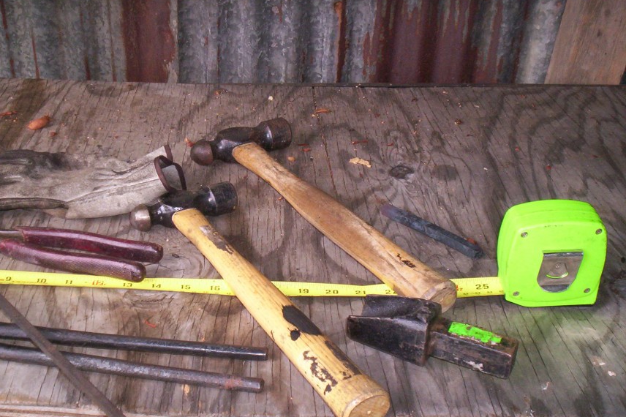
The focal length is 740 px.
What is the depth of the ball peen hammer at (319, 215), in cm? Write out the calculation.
Edge pixels: (198, 140), (453, 305)
Actual span across the view ≈ 28.8 cm
Span in the image = sqrt((453 - 198)^2 + (305 - 140)^2) = 304 px
Distance = focal length * actual span / span in the image = 740 * 28.8 / 304 = 70.1 cm
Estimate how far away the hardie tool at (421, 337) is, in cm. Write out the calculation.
Edge pixels: (348, 316), (510, 374)
Actual span across the view ≈ 13.0 cm
Span in the image = sqrt((510 - 348)^2 + (374 - 316)^2) = 172 px
Distance = focal length * actual span / span in the image = 740 * 13.0 / 172 = 55.9 cm
